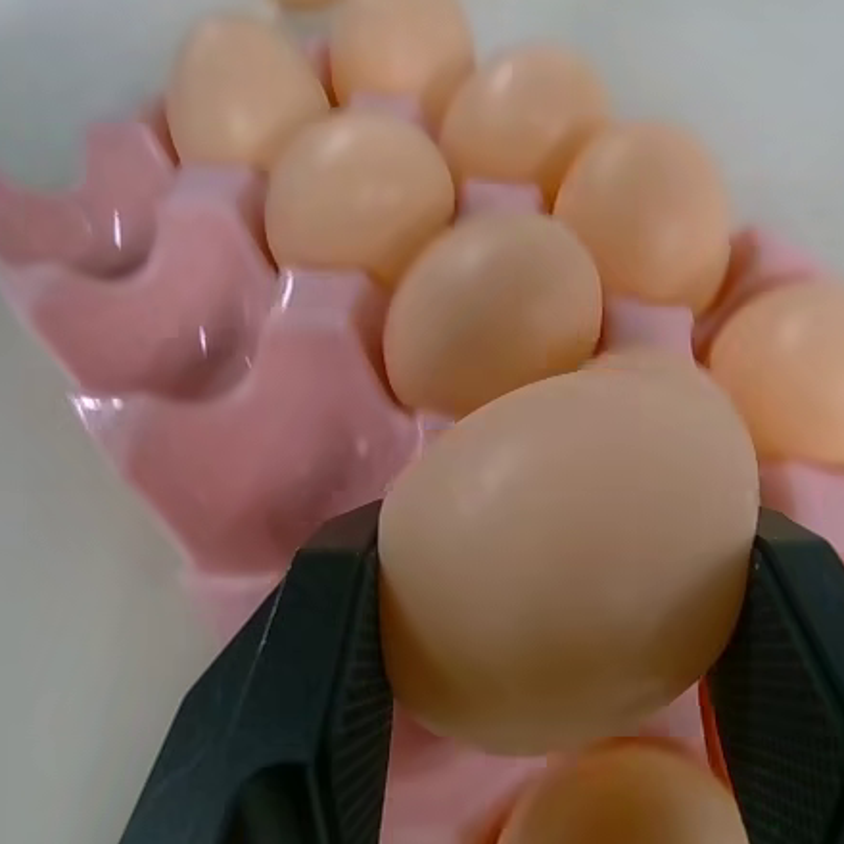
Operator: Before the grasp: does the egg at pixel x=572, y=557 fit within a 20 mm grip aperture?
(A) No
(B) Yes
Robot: (A) No
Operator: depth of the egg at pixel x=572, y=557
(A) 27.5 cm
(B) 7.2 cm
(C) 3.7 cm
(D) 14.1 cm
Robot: (B) 7.2 cm
